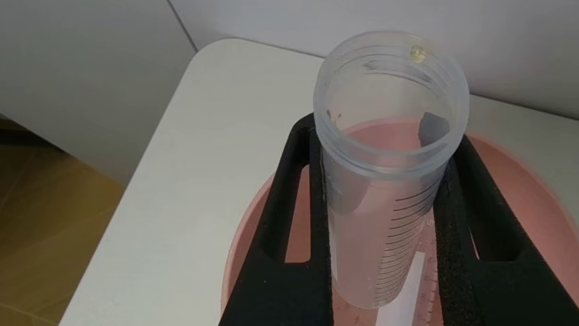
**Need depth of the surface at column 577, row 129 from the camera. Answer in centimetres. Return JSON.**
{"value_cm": 26.0}

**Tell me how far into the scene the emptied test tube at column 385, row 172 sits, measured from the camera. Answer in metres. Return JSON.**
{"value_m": 0.097}

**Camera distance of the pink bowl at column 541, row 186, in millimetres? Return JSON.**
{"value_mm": 176}

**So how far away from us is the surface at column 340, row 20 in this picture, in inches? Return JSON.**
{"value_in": 10.0}

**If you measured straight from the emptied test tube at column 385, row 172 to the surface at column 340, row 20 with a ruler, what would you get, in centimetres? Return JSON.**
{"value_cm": 17.9}

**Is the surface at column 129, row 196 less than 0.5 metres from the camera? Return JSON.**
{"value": true}

